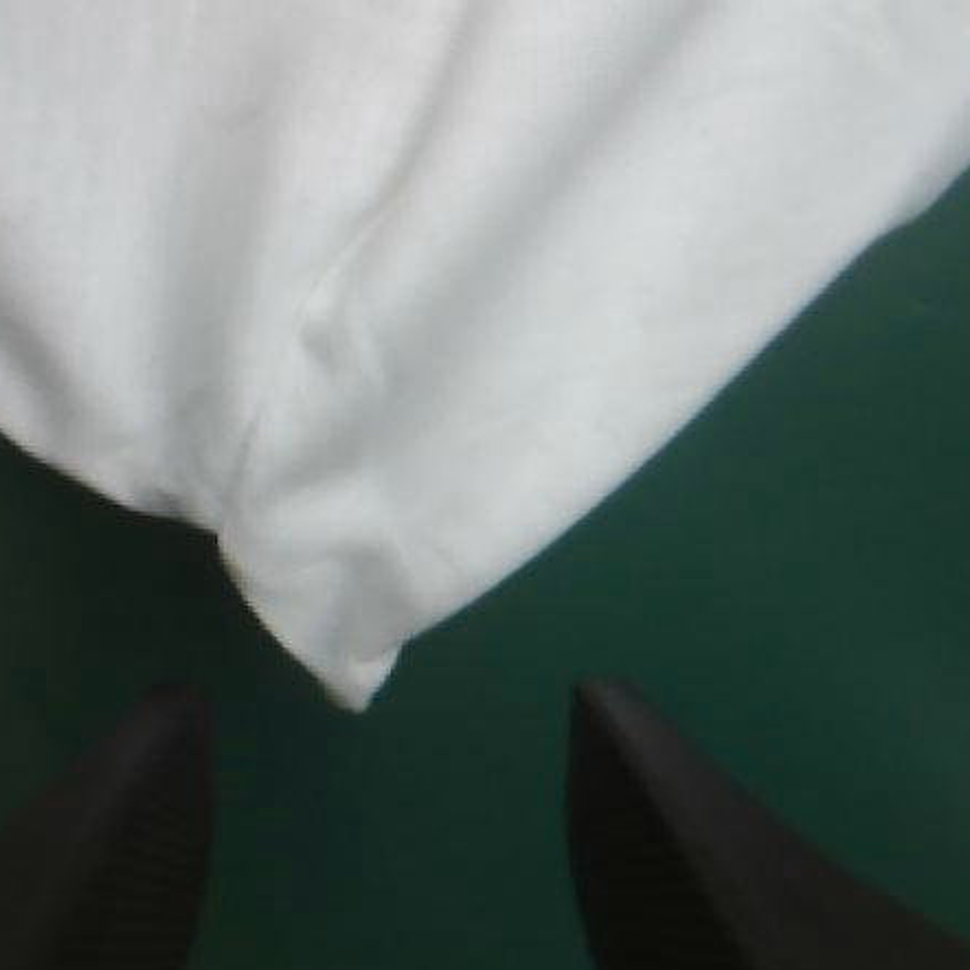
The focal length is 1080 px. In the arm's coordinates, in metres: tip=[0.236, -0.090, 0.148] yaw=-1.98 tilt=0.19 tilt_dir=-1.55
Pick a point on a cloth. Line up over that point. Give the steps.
Cloth: pixel (53, 257)
Spot straight below the gripper: (337, 581)
Gap right in the picture ~ -0.038 m
Gap up in the picture ~ 0.051 m
Picture right, in the arm's axes = (cos(yaw), sin(yaw)) = (cos(-1.98), sin(-1.98)) = (-0.398, -0.917)
Picture up, in the arm's axes = (-sin(yaw), cos(yaw)) = (0.917, -0.398)
Move = gap right * picture right + gap up * picture up = -0.038 * (-0.398, -0.917) + 0.051 * (0.917, -0.398) = (0.062, 0.015) m
Goal = tip + move = (0.236, -0.090) + (0.062, 0.015) = (0.298, -0.075) m
Length of the move = sqrt(0.062**2 + 0.015**2) = 0.064 m
Lined up already (within 0.02 m)? 0.064 >= 0.02, so no
